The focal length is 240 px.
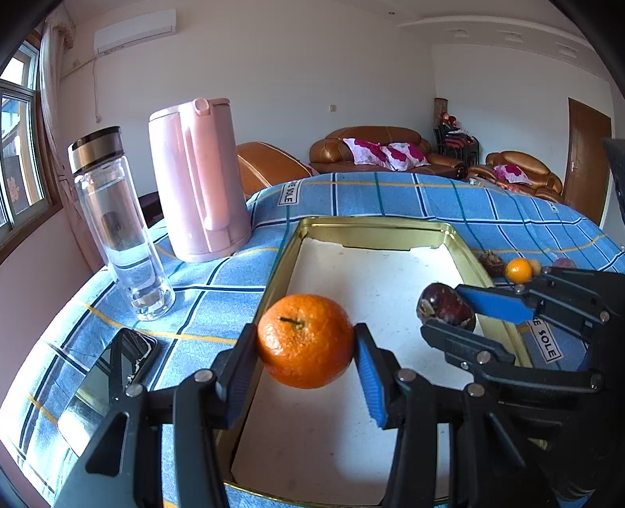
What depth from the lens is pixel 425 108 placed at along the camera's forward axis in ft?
10.80

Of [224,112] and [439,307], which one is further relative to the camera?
[224,112]

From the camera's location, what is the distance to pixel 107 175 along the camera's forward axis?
16.2 cm

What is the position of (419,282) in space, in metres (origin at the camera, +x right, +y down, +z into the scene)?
(0.121, 0.031, 0.252)

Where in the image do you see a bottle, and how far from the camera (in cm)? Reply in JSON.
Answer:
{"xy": [119, 223], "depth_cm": 18.5}

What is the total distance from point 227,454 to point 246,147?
1.46 meters

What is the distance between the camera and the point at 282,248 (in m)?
0.34

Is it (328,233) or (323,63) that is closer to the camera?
(328,233)

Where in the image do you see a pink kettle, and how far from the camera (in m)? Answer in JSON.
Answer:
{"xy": [202, 180], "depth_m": 0.235}

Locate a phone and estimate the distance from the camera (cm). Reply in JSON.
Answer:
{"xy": [111, 377], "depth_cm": 14.6}

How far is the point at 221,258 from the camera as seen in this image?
0.34 m

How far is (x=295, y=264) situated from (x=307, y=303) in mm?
172

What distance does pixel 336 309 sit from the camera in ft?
0.35

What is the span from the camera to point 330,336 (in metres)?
0.10

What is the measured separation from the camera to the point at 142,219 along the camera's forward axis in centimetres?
21.7

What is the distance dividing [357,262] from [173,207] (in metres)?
0.26

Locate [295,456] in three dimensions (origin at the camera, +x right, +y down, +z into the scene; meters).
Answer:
(-0.010, 0.125, 0.110)

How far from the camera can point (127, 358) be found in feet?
0.56

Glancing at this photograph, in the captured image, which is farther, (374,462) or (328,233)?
(328,233)

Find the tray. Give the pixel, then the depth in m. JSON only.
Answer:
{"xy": [391, 225], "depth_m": 0.294}

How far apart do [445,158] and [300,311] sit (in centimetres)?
375.0
